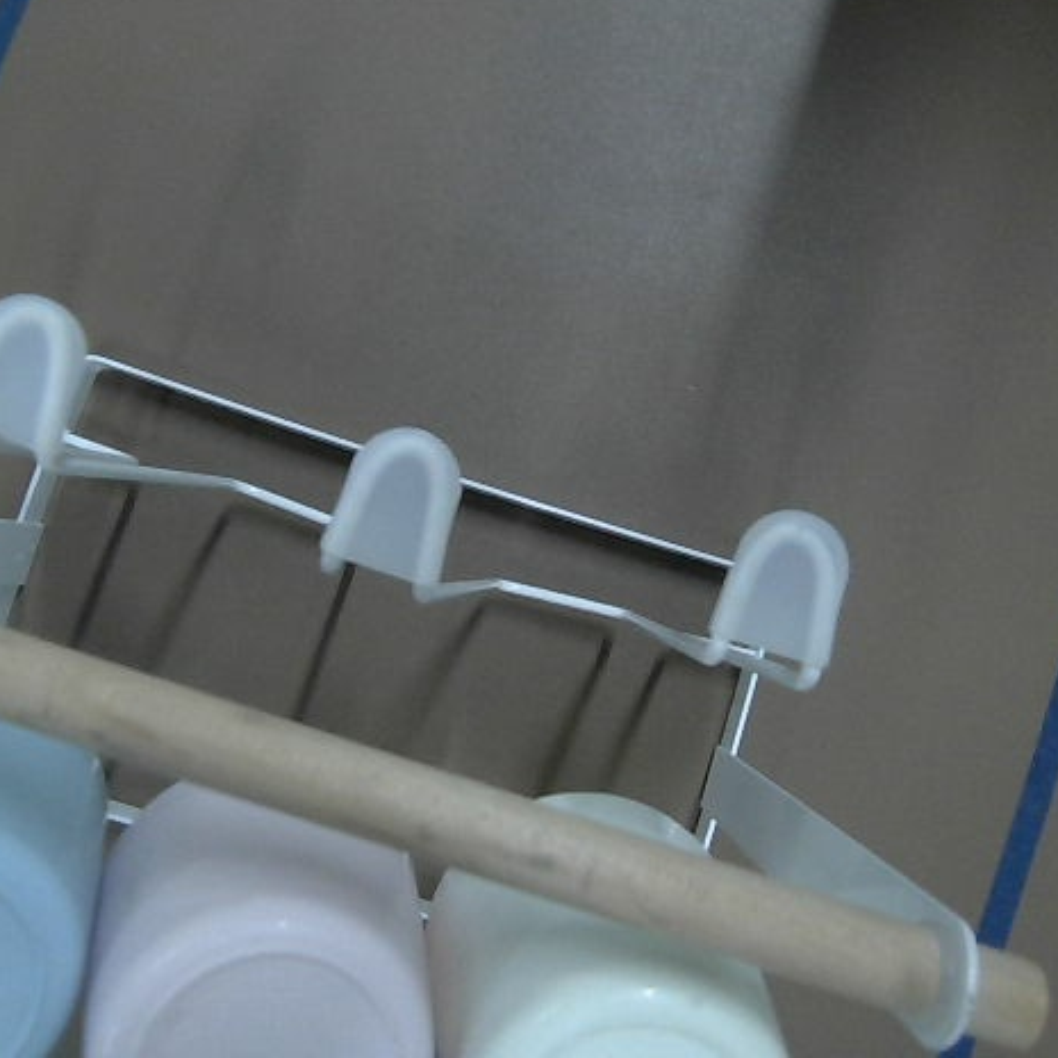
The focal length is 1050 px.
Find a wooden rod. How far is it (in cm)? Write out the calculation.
Location: (808, 938)
Edge pixels: (338, 827), (364, 747)
Span in pixels = sqrt((364 - 338)**2 + (827 - 747)**2) = 84 px
True span ~ 1.2 cm
Depth = focal length * true span / span in pixels = 1050 * 1.2 / 84 = 15.0 cm
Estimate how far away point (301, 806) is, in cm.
15.9
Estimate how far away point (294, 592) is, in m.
0.332
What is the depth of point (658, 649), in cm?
33.5
